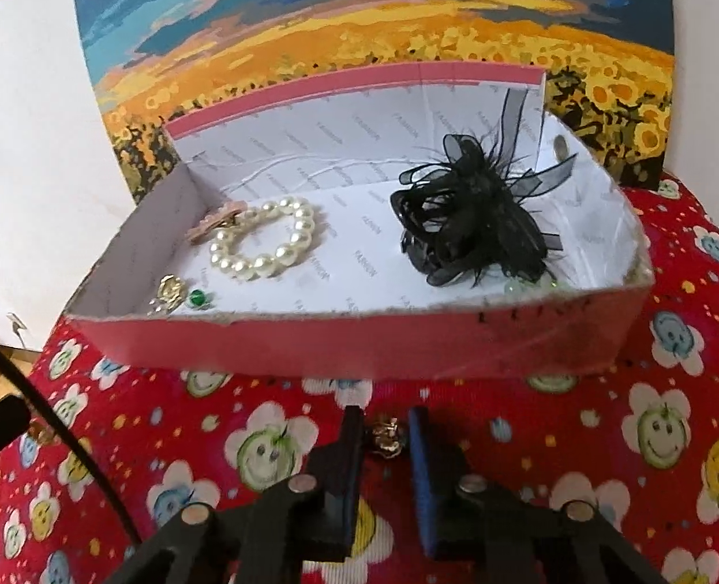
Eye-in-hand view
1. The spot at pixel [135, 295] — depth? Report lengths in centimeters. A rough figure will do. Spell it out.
Twenty-one centimetres
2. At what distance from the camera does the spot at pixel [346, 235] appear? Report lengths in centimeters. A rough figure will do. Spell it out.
Twenty-two centimetres
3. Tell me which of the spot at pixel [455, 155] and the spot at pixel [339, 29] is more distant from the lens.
The spot at pixel [339, 29]
